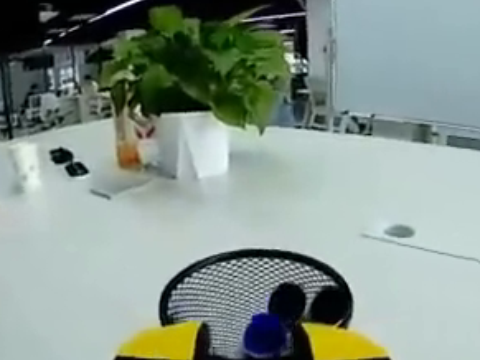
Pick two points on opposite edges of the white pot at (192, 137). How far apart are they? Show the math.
Actual size ≈ 14.2 cm
Edges: (157, 146), (228, 146)
Apparent size = 228 - 157 = 71 px
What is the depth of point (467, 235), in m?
0.370
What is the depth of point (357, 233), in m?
0.413
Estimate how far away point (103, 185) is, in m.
0.654
